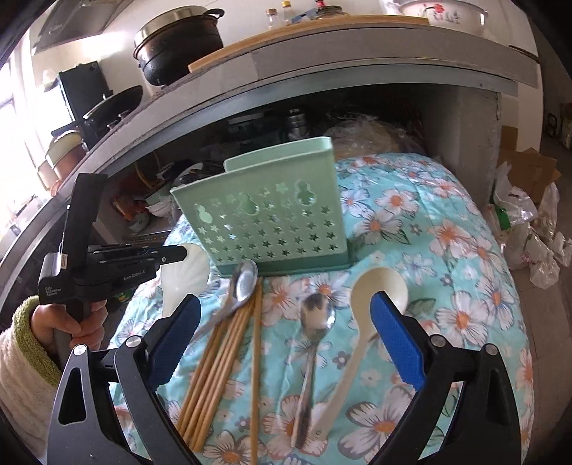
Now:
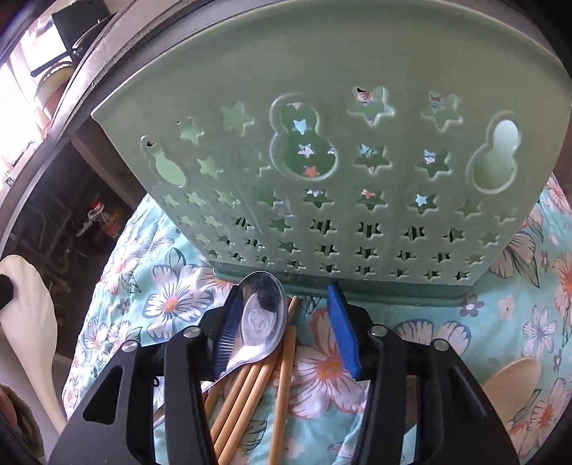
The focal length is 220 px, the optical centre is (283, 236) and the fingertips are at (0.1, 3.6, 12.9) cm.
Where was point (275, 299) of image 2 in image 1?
[250, 274]
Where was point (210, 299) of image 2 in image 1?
[218, 286]
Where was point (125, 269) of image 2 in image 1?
[159, 282]
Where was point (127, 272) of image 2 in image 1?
[161, 283]
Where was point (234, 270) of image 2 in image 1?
[229, 268]
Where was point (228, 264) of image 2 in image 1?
[227, 265]
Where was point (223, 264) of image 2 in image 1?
[224, 266]
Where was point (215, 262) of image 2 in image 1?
[220, 265]
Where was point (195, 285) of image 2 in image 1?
[210, 280]
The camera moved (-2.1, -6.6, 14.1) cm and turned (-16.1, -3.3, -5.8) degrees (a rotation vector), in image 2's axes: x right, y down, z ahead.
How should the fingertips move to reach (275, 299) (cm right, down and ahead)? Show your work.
In image 1: (250, 274)
Lens distortion: small
Corrected for the turn = (250, 274) rotated by (16.1, 3.3, 5.8) degrees = (263, 209)
Parallax in y = 209 - 299 = -90 px
Pixels from centre = 209 - 236 = -27 px
Depth = (focal length * move down - pixels from centre * move ahead) / parallax = (220 * (-6.6) - (-27) * 14.1) / (-90) = (-1452 - (-380.7)) / (-90) = -1071.3 / (-90) = 11.9 cm
Right of the camera = (x - centre x) * depth / focal length = (275 - 283) * 11.9 / 220 = -0.4 cm
Down from the camera = (y - centre y) * depth / focal length = (299 - 236) * 11.9 / 220 = 3.4 cm
From the fingertips = (right, down, depth) - fingertips = (-0.4, 3.4, 11.9) - (0.1, 3.6, 12.9) = (-0.5, -0.2, -1.0) cm
Is that point where the fingertips would close? yes
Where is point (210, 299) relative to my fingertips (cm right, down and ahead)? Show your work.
In image 1: (218, 286)
Lens distortion: small
Corrected for the turn = (218, 286) rotated by (16.1, 3.3, 5.8) degrees = (231, 217)
Parallax in y = 217 - 299 = -82 px
Pixels from centre = 217 - 236 = -19 px
Depth = (focal length * move down - pixels from centre * move ahead) / parallax = (220 * (-6.6) - (-19) * 14.1) / (-82) = (-1452 - (-267.9)) / (-82) = -1184.1 / (-82) = 14.4 cm
Right of the camera: about -5.2 cm
Down from the camera: about 4.5 cm
From the fingertips = (right, down, depth) - fingertips = (-5.2, 4.5, 14.4) - (0.1, 3.6, 12.9) = (-5.3, 0.9, 1.5) cm
Is that point where the fingertips would close? no
